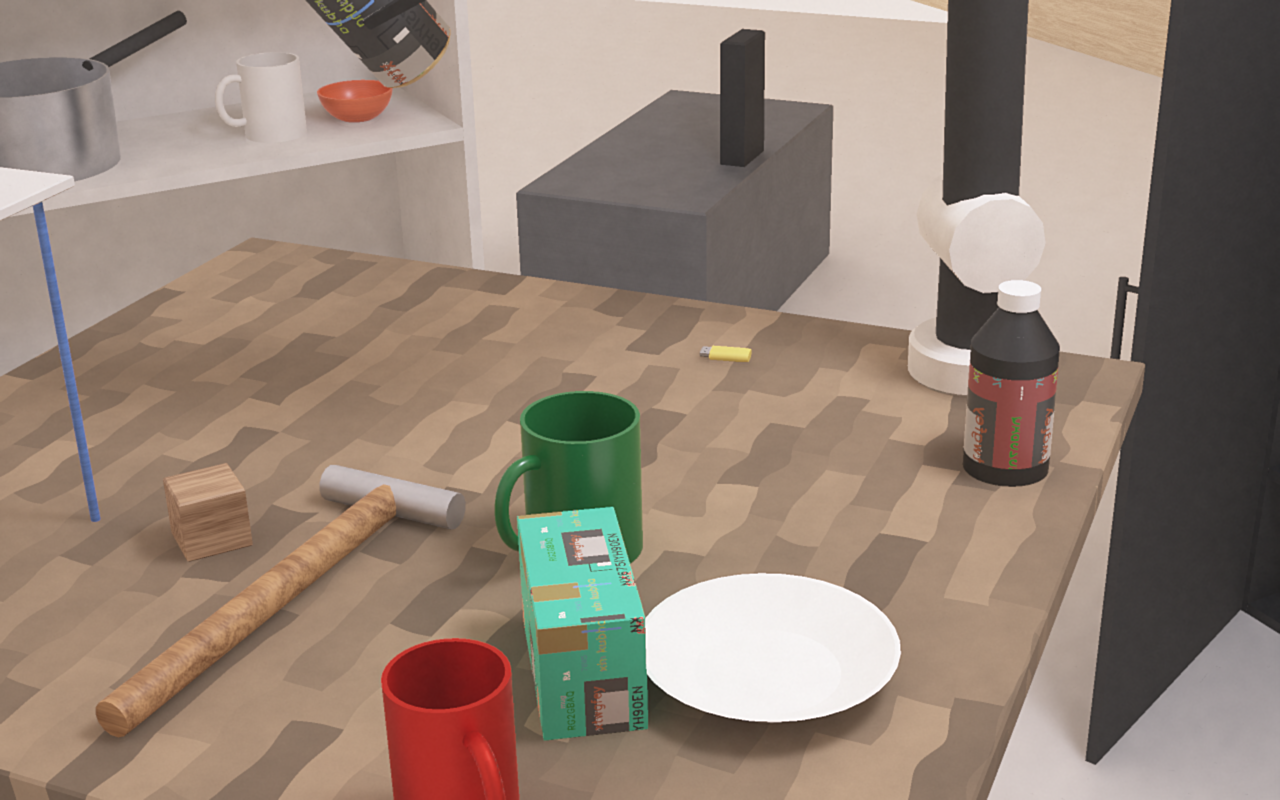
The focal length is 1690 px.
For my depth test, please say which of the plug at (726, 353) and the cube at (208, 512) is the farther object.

plug

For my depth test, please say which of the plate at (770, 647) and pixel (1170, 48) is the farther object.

pixel (1170, 48)

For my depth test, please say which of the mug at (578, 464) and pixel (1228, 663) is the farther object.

pixel (1228, 663)

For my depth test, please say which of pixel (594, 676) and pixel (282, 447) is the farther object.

pixel (282, 447)

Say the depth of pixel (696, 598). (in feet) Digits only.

3.6

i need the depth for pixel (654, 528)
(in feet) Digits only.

4.0

